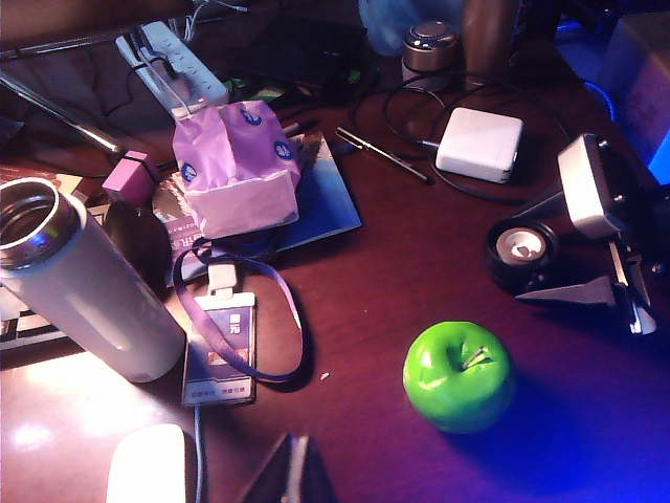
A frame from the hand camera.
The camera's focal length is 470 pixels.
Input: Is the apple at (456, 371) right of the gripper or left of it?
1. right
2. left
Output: 1. right
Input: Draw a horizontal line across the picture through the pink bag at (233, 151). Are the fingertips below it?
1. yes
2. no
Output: 1. yes
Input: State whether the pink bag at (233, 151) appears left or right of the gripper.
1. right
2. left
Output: 2. left
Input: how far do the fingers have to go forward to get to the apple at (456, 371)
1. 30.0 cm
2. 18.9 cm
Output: 2. 18.9 cm
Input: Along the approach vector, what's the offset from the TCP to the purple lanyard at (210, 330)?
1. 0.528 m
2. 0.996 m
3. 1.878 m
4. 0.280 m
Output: 4. 0.280 m
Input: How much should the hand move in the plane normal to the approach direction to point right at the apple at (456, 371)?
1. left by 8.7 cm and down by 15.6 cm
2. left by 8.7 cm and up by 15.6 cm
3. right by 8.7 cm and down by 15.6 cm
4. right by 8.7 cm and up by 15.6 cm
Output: 3. right by 8.7 cm and down by 15.6 cm
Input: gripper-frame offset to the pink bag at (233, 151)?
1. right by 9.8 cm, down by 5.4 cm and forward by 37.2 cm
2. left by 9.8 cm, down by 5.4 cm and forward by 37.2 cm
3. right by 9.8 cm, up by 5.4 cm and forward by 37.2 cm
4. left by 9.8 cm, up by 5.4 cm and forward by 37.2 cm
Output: 2. left by 9.8 cm, down by 5.4 cm and forward by 37.2 cm
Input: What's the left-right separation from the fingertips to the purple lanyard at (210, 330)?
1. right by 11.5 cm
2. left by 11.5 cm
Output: 2. left by 11.5 cm
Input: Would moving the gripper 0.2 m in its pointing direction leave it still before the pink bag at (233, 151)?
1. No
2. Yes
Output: 2. Yes
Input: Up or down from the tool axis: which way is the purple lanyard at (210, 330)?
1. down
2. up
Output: 1. down
